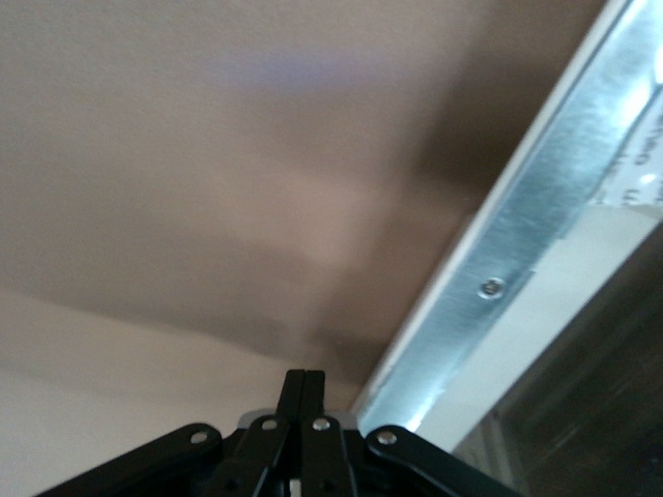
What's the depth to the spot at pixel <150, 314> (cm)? approximately 17.7 centimeters
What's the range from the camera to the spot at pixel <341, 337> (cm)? approximately 17.5 centimeters
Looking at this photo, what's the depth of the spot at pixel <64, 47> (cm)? approximately 12.4 centimeters
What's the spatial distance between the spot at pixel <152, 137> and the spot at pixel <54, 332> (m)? approximately 0.118 meters
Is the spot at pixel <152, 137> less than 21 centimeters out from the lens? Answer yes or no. yes
